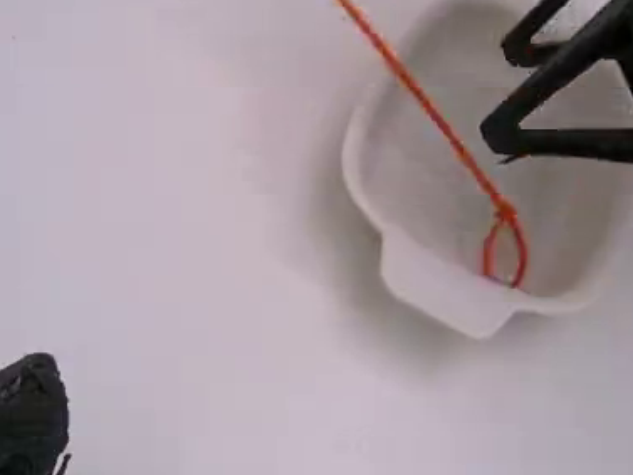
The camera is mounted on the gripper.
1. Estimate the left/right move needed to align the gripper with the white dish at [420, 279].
1.5 centimetres right
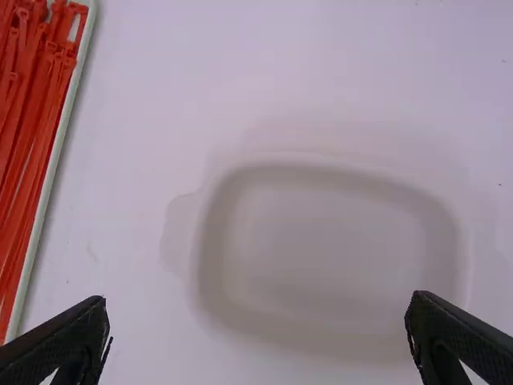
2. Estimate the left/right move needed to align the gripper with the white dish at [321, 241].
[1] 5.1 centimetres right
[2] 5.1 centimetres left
1
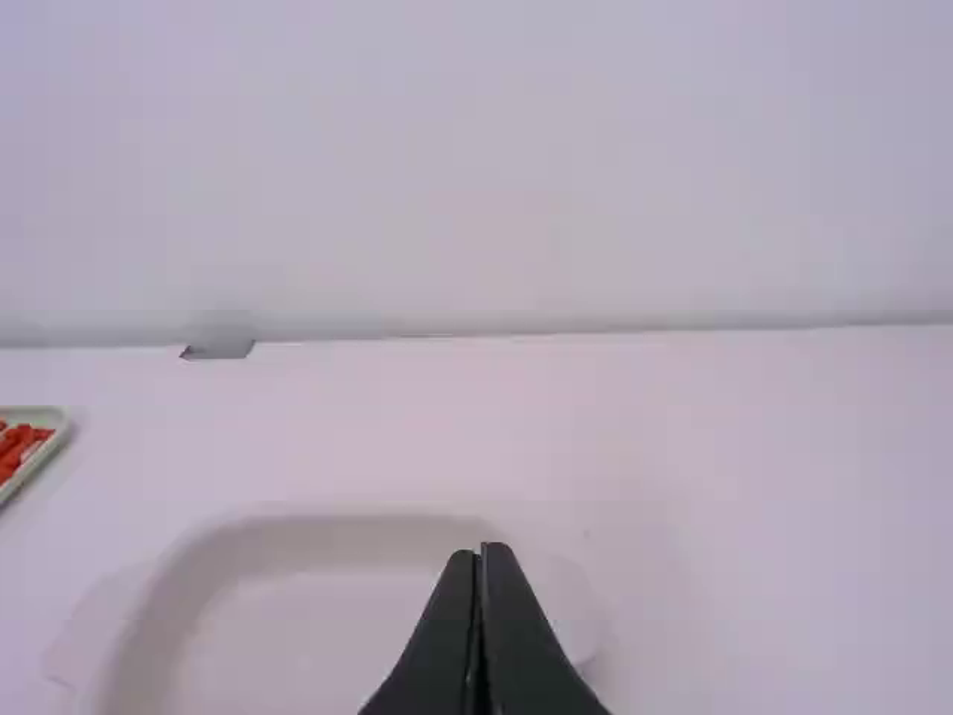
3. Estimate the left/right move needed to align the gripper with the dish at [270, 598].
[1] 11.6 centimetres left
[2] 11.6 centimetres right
1
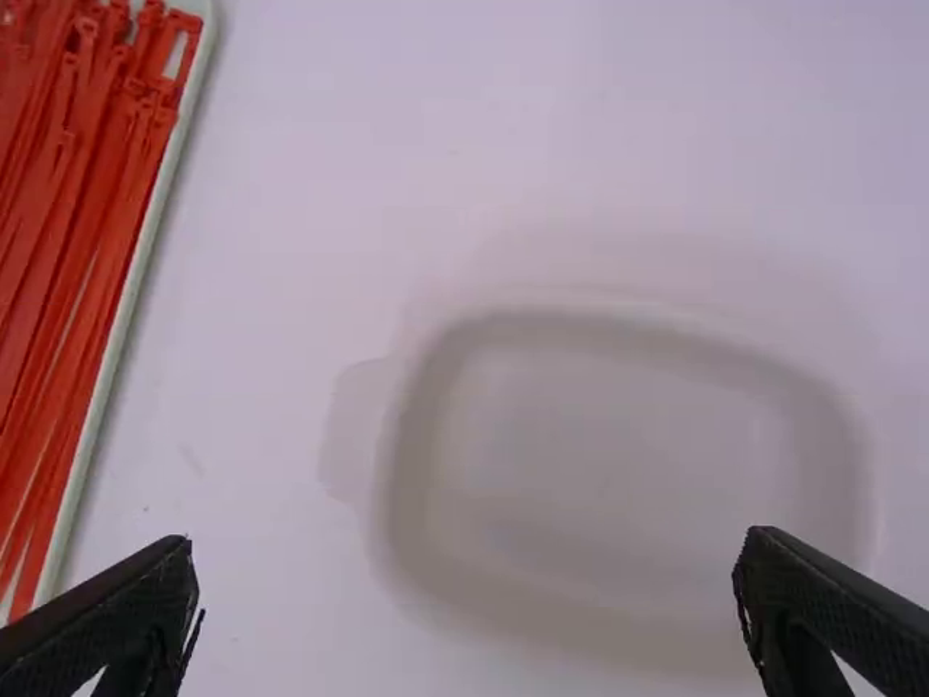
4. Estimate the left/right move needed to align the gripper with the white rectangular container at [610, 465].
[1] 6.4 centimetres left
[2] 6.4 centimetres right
2
